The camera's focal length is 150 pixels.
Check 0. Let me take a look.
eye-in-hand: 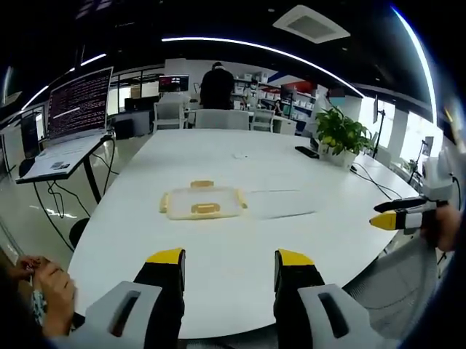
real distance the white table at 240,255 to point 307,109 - 642.9 centimetres.
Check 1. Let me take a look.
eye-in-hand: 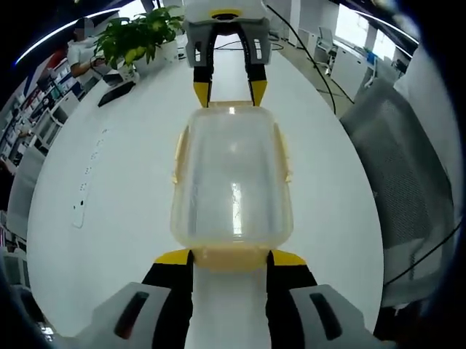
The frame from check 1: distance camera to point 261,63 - 14.1 centimetres.
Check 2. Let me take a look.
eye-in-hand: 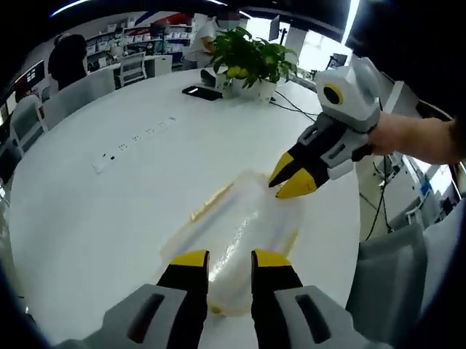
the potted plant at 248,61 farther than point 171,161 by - 15.1 centimetres.
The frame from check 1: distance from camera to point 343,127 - 27.8 centimetres.
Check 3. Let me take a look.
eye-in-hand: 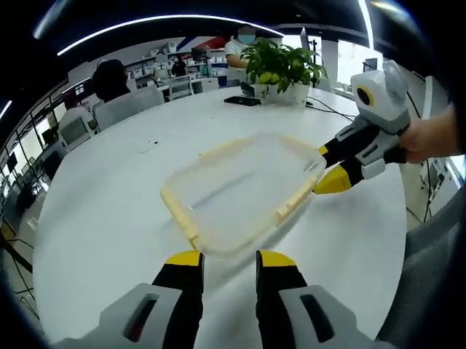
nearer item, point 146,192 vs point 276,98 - Point 146,192.
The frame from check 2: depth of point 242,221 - 24.6 centimetres.
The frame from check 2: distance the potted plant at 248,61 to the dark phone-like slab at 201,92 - 22.9 centimetres.
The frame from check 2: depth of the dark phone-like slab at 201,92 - 55.7 centimetres.
